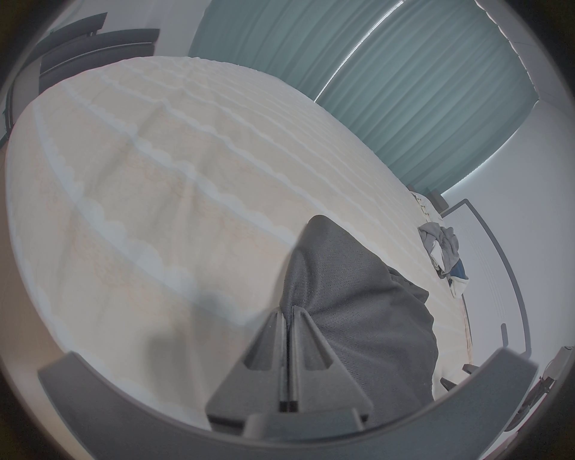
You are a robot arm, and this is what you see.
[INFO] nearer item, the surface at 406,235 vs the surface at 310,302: the surface at 310,302
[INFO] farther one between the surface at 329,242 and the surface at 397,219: the surface at 397,219
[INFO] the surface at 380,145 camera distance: 50.1 in
